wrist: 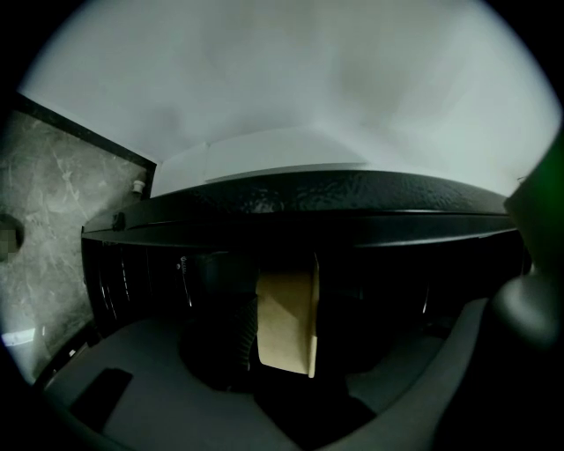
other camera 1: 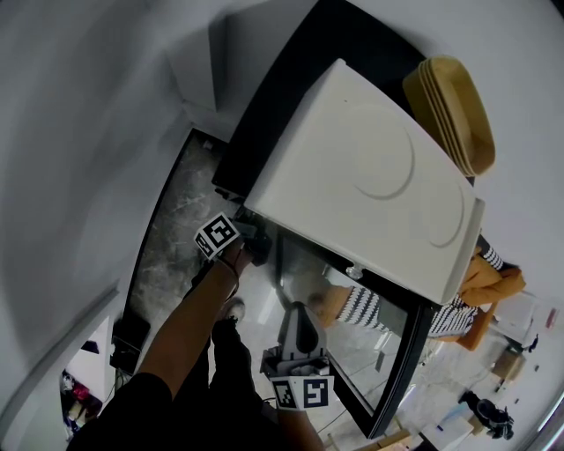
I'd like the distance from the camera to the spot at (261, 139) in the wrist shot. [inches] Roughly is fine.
15 in or so.
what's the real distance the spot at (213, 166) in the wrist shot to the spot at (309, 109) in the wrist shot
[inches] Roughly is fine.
It comes to 14 in.
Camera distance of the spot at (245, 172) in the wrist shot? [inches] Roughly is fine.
Roughly 15 in from the viewpoint.
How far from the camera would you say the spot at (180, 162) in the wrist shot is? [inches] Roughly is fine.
16 in from the camera.
